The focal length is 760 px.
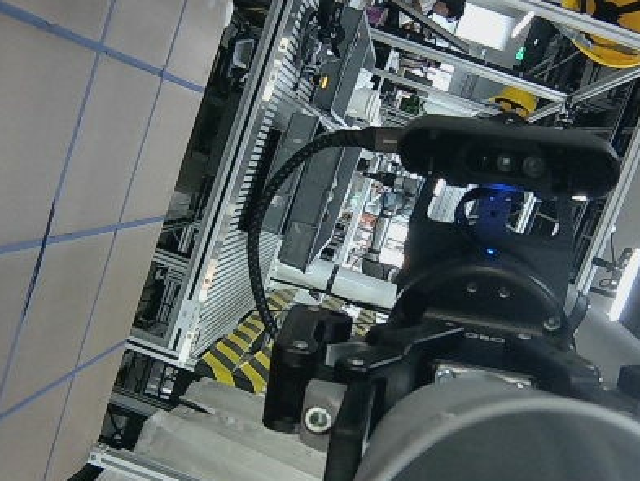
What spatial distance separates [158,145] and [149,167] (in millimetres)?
39

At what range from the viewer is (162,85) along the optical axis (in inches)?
44.80

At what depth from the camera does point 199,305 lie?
1.94 metres

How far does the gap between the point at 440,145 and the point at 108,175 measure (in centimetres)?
82.5

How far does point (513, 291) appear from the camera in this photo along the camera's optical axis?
283 millimetres

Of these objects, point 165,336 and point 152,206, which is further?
point 165,336

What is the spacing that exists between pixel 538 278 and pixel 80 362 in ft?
3.38

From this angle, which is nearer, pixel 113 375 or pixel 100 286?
pixel 100 286

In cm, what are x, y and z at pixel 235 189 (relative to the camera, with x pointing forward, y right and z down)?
(191.5, -21.3, -12.7)

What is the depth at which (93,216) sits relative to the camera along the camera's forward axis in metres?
1.04

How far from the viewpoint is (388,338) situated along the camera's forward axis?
242 millimetres

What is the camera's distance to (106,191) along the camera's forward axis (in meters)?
1.06

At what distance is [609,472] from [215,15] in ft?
3.90

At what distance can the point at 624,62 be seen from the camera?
195.1cm

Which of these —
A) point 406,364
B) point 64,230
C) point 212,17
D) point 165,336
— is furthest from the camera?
point 165,336

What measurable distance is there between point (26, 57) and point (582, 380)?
0.67 m

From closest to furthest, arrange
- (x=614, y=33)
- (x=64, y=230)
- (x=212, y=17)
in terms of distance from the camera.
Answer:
1. (x=64, y=230)
2. (x=212, y=17)
3. (x=614, y=33)

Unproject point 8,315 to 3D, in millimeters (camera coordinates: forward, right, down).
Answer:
(892, -365, 88)

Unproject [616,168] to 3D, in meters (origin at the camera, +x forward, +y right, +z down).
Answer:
(0.290, 0.114, -0.028)

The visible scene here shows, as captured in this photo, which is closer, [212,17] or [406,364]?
[406,364]

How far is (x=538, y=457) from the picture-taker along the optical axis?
7.86 inches

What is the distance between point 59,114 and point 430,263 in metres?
0.66

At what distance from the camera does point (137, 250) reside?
1290 mm
